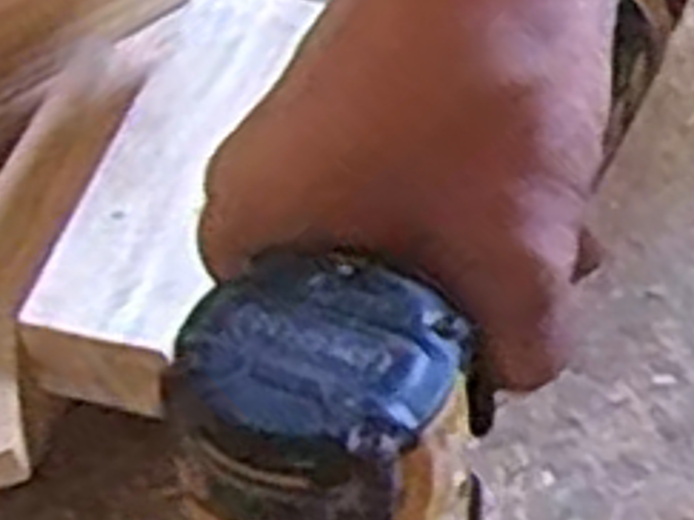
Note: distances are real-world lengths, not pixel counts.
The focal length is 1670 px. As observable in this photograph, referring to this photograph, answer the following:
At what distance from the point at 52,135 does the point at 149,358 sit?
15.3 cm

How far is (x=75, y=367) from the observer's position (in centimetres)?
60.9

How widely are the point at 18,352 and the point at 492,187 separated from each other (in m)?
0.321

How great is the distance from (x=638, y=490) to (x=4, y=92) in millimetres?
327

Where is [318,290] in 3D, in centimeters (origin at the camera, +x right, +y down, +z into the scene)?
(-0.5, 0.6, 32.4)

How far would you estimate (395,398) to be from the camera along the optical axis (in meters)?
0.307

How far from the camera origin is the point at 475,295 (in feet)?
1.119

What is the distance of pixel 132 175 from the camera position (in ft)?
2.093

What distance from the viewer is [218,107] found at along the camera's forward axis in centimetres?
66.8

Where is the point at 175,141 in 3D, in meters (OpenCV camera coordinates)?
(-0.067, -0.046, 0.652)

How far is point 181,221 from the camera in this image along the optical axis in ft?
2.055

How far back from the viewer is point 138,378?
0.602 meters

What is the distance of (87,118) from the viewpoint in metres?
0.716

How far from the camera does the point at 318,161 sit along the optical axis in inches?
13.21

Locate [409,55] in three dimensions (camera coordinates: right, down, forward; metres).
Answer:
(0.012, -0.040, 0.324)
